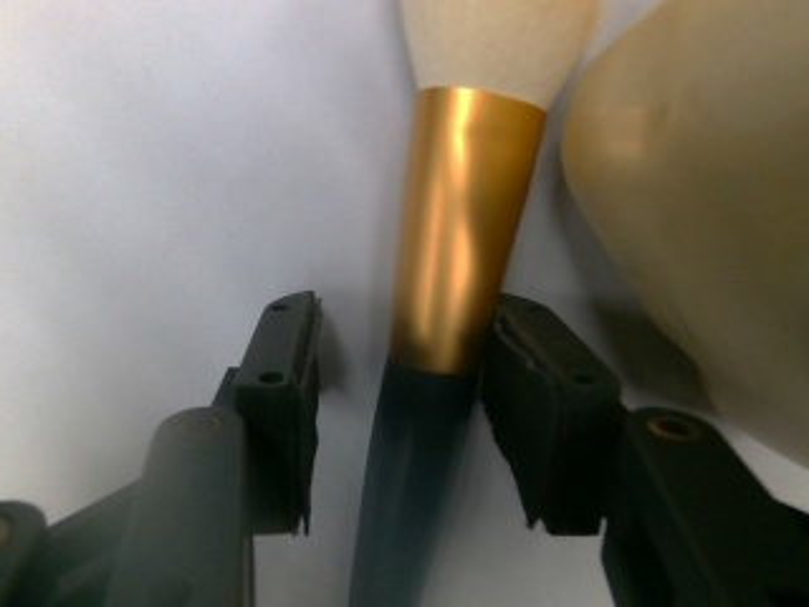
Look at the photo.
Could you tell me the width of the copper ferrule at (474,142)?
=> 1.9 centimeters
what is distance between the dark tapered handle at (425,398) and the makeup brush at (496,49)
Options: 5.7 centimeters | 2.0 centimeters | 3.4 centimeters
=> 5.7 centimeters
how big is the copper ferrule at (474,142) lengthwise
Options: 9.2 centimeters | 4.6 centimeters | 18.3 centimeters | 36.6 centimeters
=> 4.6 centimeters
